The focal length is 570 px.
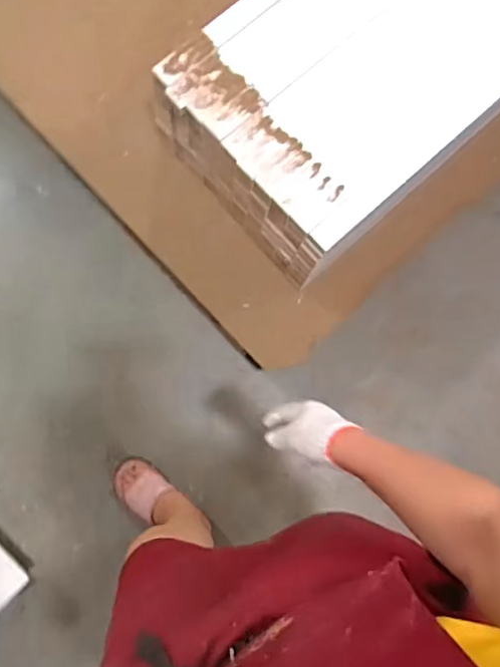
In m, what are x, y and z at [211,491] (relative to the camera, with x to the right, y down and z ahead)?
(-0.093, 0.379, 1.329)

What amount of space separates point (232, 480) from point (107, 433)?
31.1 cm

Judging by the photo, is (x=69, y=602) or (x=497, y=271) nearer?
(x=69, y=602)

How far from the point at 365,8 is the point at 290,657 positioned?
3.982 ft

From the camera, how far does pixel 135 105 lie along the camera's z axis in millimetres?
1312

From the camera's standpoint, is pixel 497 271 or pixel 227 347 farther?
pixel 497 271

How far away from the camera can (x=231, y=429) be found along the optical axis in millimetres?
1309

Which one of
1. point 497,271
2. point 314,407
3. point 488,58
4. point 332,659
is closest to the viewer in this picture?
point 332,659

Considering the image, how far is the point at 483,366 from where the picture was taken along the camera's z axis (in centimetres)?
145.0

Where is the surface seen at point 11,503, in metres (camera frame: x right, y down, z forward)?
(-0.532, 0.380, 1.241)

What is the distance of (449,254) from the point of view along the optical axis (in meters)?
1.469

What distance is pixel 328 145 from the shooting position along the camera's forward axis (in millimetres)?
1062

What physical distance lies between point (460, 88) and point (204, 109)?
0.506 meters

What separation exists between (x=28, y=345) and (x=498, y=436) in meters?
1.151

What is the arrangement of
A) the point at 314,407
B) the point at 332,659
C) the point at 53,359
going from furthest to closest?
the point at 53,359 → the point at 314,407 → the point at 332,659

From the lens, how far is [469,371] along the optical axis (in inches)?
57.02

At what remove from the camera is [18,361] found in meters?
1.295

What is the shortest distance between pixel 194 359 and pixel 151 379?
4.28 inches

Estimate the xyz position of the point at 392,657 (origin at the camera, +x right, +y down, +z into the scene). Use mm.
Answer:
(65, 149, 253)

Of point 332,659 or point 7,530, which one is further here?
point 7,530

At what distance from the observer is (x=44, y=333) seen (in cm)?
129.9

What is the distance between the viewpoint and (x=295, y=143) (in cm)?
105.9

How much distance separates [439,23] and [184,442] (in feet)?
3.410
